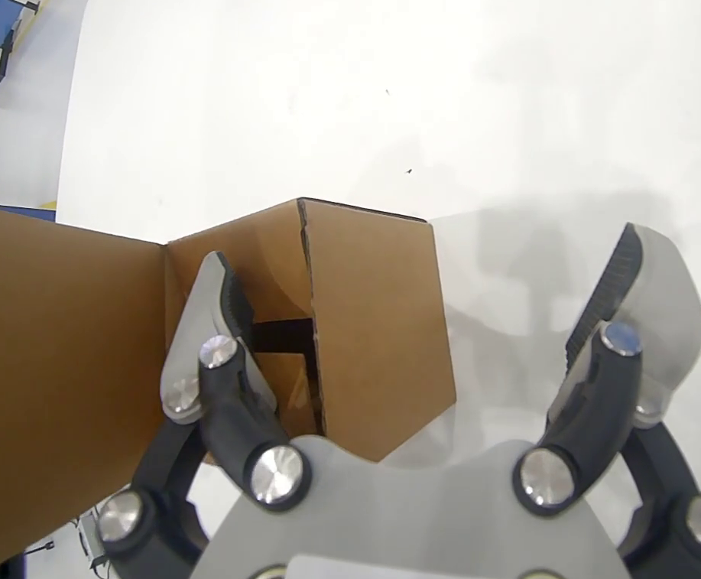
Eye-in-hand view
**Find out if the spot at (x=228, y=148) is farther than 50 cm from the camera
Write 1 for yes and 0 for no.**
0

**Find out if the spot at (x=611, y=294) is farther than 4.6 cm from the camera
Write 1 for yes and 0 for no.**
1

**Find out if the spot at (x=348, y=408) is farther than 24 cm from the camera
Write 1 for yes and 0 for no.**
0

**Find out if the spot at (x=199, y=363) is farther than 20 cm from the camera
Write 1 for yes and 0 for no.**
0

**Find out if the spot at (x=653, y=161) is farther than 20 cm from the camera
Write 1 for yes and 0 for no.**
0

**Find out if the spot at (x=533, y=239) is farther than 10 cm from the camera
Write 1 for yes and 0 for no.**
1

